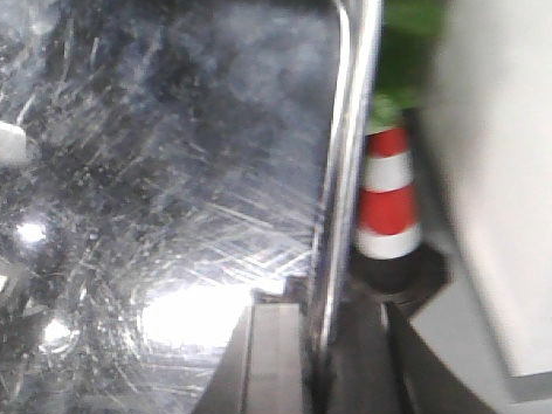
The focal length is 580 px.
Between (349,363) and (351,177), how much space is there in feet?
0.147

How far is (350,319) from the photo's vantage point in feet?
0.351

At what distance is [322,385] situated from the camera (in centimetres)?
9.8

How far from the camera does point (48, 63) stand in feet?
0.533

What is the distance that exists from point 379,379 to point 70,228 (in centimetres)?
10.5

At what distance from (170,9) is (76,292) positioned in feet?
0.267

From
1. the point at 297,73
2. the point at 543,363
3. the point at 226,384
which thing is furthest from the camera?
the point at 543,363

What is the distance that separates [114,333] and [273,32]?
0.302ft

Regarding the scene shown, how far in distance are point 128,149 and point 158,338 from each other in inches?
2.08

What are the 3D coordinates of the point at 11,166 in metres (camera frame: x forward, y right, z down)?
(0.168, -0.074, -0.012)

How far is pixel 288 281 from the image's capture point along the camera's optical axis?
153 mm

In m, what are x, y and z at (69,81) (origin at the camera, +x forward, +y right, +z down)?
(0.163, -0.057, -0.035)

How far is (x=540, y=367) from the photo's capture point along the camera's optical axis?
0.989 m

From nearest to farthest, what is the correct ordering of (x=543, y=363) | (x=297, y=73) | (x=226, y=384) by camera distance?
(x=226, y=384), (x=297, y=73), (x=543, y=363)

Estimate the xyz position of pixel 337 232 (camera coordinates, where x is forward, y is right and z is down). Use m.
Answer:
(0.126, 0.013, 0.006)

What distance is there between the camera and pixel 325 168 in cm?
14.5

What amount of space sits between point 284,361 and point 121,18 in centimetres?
10.7

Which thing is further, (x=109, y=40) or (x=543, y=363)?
(x=543, y=363)

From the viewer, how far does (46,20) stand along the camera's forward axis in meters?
0.160

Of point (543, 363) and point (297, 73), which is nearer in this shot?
point (297, 73)

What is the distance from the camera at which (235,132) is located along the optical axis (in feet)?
0.515

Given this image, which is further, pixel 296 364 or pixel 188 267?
pixel 188 267

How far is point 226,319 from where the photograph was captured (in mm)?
163
